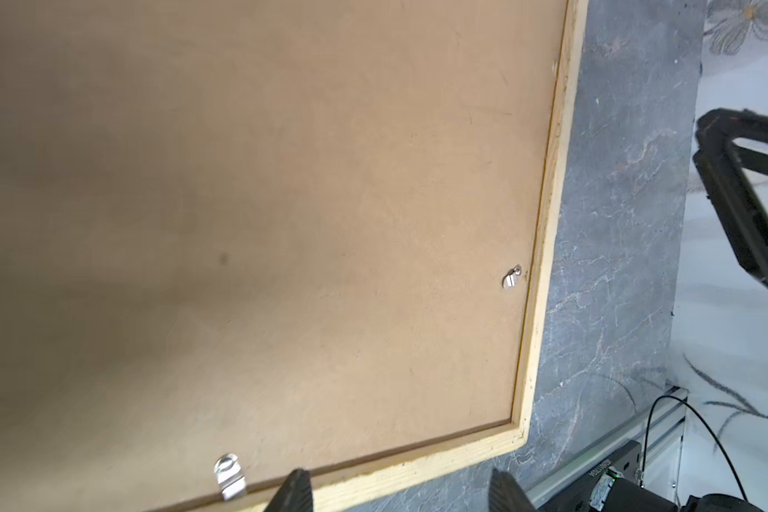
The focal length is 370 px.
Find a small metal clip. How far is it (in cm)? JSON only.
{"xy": [230, 472], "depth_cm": 14.6}
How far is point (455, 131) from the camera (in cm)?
20.4
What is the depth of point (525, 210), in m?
0.252
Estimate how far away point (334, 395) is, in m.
0.174
